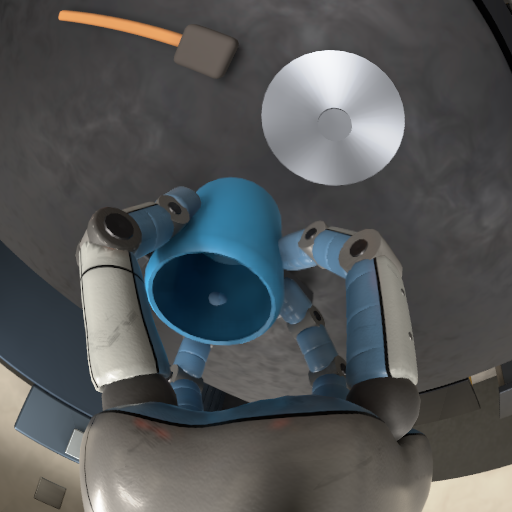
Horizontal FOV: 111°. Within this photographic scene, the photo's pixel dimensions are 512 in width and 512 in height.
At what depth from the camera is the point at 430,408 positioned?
167.5cm

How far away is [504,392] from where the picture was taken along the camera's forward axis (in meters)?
0.964

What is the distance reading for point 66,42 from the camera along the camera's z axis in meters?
0.214

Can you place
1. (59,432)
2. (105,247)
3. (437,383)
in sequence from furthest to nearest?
(59,432) → (437,383) → (105,247)

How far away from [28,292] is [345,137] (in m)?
3.303

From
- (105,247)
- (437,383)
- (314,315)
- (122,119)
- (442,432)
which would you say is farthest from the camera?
(442,432)

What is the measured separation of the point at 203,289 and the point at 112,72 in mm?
323

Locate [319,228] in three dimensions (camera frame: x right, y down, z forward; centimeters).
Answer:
(2.3, -1.0, 9.5)

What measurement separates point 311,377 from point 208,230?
7.8 centimetres

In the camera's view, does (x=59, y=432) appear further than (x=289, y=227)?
Yes

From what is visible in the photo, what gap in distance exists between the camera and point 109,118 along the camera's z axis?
0.299 meters

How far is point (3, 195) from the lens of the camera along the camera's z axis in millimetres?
463

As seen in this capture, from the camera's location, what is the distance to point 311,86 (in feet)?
0.742

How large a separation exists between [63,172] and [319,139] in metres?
0.442

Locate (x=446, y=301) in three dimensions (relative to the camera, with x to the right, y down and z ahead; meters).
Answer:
(0.367, 0.088, 0.411)

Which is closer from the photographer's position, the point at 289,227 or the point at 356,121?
the point at 356,121

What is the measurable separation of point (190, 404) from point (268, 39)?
1.013ft

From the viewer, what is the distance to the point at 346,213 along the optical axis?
0.339 m

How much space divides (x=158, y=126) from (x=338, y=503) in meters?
0.370

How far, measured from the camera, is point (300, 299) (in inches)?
4.68

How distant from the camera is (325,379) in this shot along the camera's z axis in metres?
0.099

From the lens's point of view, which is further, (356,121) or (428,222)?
(428,222)

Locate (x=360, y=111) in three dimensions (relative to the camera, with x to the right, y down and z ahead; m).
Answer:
(0.108, -0.150, 0.231)
